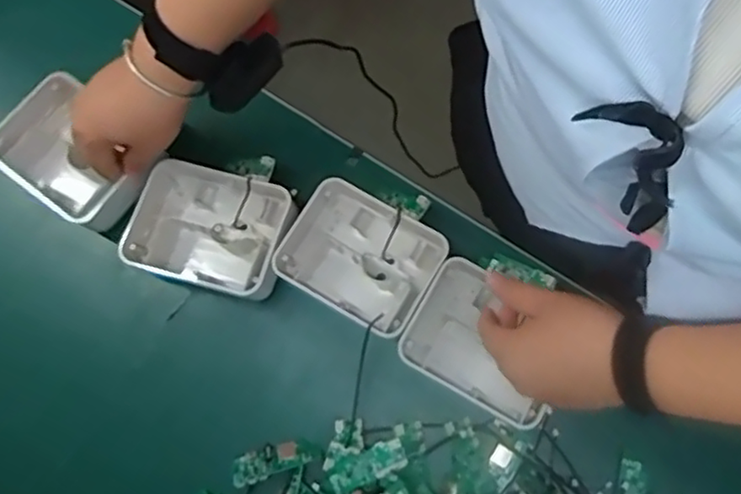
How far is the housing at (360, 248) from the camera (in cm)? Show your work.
Endpoints: (296, 219), (423, 294)
Physical span ≈ 13.1 cm
Span in the image = √((423 - 296)² + (294 - 219)²) = 147 px
Focal length ≈ 650 px
Depth = focal length · physical span / span in the image = 650 · 13.1 / 147 = 57.9 cm
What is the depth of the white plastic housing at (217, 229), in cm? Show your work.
Endpoints: (122, 234), (275, 282)
Physical span ≈ 14.3 cm
Span in the image = √((275 - 122)² + (282 - 234)²) = 160 px
Depth = focal length · physical span / span in the image = 650 · 14.3 / 160 = 58.1 cm
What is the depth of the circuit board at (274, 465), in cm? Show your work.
Endpoints: (232, 483), (315, 452)
Physical span ≈ 7.2 cm
Span in the image = √((315 - 232)² + (483 - 452)²) = 89 px
Depth = focal length · physical span / span in the image = 650 · 7.2 / 89 = 52.6 cm
